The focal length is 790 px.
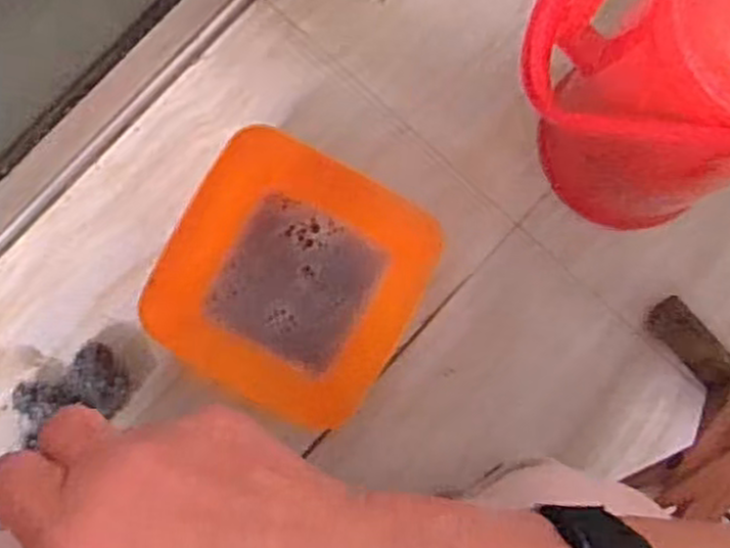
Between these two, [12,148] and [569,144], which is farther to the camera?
[569,144]

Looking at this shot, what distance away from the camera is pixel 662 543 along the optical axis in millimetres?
299

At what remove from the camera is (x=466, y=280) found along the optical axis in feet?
2.377

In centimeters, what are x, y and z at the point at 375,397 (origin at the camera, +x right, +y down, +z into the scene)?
(0.9, 10.8, 69.6)

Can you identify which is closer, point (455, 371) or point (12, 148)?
point (12, 148)

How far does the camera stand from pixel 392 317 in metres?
0.666

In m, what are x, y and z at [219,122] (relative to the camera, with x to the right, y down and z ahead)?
(-0.132, -0.138, 0.721)

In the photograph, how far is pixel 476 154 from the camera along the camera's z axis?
0.739 m

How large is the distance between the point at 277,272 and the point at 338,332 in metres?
0.076

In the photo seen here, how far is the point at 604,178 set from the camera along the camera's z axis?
2.346ft

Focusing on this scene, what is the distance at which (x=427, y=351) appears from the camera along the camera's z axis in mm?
711

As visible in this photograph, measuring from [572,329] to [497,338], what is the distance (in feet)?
0.233

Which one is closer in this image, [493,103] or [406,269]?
[406,269]

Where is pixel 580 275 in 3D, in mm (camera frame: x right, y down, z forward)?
(199, 1, 734)

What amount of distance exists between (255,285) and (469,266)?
0.194 metres

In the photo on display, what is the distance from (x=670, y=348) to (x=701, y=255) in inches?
3.59

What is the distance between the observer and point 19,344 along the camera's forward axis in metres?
0.713

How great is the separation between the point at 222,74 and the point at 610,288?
41.0 cm

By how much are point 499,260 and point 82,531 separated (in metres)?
0.572

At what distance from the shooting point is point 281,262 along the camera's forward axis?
0.704 m

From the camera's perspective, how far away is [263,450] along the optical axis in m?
0.228
